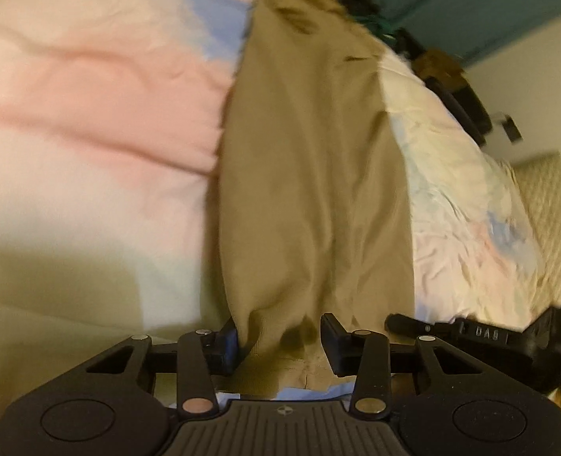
Q1. For this image, determine the depth of the spot at x=48, y=132. Reply in plain English.
A1. From the viewpoint of this photo, the spot at x=48, y=132 is 12.2 centimeters away.

Q2. dist the spot at x=361, y=269 to the spot at x=364, y=261? Reply in plain English.
A2. The direct distance between the spot at x=361, y=269 and the spot at x=364, y=261 works out to 0.9 centimeters.

Q3. Based on this photo, what's the distance between the spot at x=396, y=15 and the spot at x=231, y=224? Reply in plain English.
A3. The spot at x=231, y=224 lies at a distance from the spot at x=396, y=15 of about 188.8 centimeters.

Q4. What's the distance from my viewpoint to the spot at x=364, y=261? Reply in plain English.
A4. Looking through the camera, the spot at x=364, y=261 is about 23.3 centimeters away.

Q5. How far away does the spot at x=396, y=15 sit from the point where this was shot? Reply in plain English.
A5. The spot at x=396, y=15 is at a depth of 132.0 centimeters.

Q6. How long would a straight line from the spot at x=303, y=253 to the spot at x=48, y=132 be? Reply in plain English.
A6. Measured in 3D, the distance from the spot at x=303, y=253 to the spot at x=48, y=132 is 17.7 centimeters.

Q7. Compare the spot at x=361, y=269 with the spot at x=231, y=224: which one is closer to the camera? Reply in plain English.
A7. In the comparison between the spot at x=361, y=269 and the spot at x=231, y=224, the closer to the camera is the spot at x=231, y=224.

